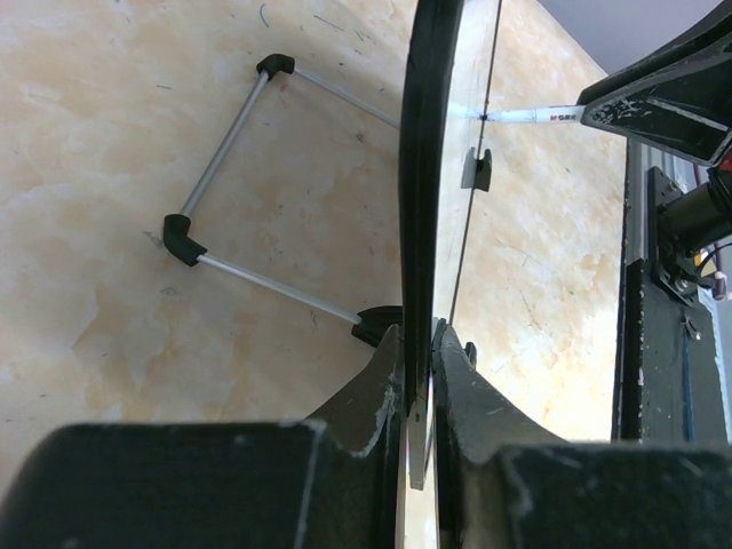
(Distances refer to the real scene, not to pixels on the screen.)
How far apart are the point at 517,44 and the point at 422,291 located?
53.3 centimetres

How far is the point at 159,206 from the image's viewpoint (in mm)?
242

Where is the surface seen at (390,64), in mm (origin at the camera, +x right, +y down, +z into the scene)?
(20, -165, 388)

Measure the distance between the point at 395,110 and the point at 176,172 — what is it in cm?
17.6

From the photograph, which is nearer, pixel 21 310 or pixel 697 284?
pixel 21 310

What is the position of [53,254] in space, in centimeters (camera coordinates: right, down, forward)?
(-12.5, -0.8, 21.1)

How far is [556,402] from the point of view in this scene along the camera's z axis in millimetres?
325

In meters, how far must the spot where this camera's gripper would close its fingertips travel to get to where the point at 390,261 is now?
0.155

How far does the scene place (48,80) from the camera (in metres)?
0.242

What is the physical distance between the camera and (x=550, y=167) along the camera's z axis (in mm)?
456

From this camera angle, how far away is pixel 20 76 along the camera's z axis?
0.775 ft

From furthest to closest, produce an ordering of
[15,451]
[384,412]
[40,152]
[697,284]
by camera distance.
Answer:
1. [697,284]
2. [40,152]
3. [15,451]
4. [384,412]

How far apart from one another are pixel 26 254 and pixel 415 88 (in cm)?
18.9

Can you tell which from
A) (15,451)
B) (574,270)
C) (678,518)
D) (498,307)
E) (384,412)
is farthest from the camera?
(574,270)

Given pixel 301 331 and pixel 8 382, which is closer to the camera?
pixel 8 382

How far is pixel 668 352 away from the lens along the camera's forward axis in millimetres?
417

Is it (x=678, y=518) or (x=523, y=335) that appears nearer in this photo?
(x=678, y=518)

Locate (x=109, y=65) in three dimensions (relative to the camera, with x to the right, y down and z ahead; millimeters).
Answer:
(-128, -105, 261)

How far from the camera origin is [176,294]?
0.229 metres

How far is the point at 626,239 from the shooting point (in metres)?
0.480

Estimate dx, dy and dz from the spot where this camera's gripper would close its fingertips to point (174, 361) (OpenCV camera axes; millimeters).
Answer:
(-96, 17, 68)

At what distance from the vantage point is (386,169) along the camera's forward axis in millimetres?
332

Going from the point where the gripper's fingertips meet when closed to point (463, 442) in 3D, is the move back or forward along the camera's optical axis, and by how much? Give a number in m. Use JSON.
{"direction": "back", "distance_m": 0.078}

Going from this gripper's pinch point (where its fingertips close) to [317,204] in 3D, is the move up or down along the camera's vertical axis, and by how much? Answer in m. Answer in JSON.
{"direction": "up", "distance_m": 0.060}

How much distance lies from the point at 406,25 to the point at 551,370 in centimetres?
31.1

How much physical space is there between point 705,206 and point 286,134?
43.3 centimetres

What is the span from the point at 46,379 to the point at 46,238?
5.8 cm
